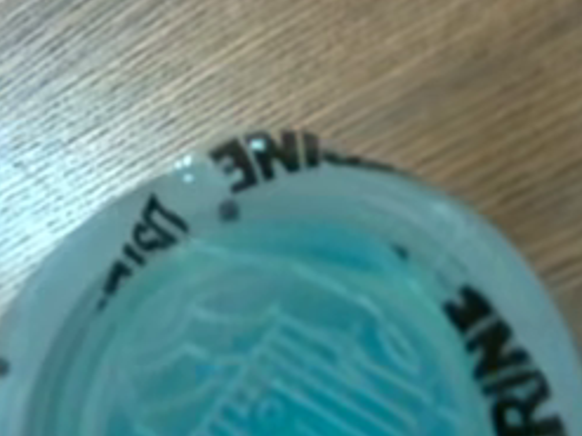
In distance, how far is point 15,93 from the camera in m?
0.188

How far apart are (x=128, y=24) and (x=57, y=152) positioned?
36mm

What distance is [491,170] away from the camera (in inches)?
6.55

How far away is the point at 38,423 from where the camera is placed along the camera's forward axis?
69mm

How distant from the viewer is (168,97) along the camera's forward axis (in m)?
0.179

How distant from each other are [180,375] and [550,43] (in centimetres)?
11.9

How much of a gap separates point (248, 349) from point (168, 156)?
0.118m

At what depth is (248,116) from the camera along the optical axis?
176 mm

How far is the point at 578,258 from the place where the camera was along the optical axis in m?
0.167

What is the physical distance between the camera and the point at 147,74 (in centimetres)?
17.9

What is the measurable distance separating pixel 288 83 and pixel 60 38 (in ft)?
0.184

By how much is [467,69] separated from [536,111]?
0.057 ft

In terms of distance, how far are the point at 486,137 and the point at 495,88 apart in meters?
0.011

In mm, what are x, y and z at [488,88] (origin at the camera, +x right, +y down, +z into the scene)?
(43, -28, 162)

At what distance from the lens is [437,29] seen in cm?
16.1

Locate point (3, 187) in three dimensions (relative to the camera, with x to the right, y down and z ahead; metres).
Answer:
(-0.071, -0.008, 0.195)

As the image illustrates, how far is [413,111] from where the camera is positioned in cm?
16.7

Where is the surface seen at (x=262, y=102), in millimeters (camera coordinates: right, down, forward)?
(-6, -26, 174)
